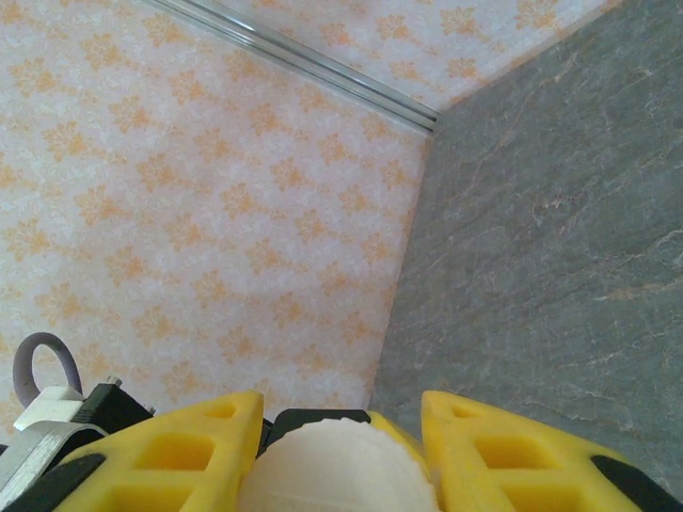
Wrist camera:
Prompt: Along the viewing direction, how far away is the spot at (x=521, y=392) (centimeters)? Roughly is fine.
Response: approx. 40 cm

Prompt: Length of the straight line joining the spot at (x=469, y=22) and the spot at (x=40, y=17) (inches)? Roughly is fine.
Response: approx. 23 in

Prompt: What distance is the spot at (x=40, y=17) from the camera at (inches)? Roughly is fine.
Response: approx. 23 in

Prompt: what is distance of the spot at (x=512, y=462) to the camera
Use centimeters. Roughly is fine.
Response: approx. 7 cm

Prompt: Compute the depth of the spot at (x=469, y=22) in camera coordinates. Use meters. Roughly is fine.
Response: approx. 0.55 m

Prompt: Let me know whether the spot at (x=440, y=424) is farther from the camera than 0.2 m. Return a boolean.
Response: false

